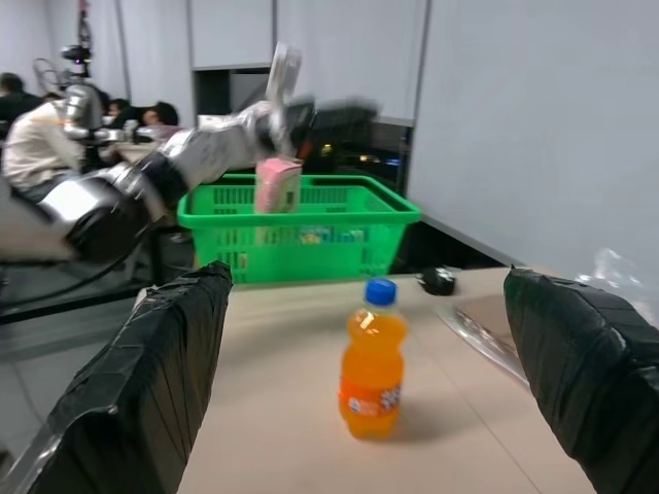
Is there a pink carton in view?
Yes.

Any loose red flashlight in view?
No.

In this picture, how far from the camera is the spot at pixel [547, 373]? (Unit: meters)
0.081 metres.

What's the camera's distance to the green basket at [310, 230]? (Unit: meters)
0.699 metres.

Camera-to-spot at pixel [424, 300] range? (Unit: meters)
0.665 metres.

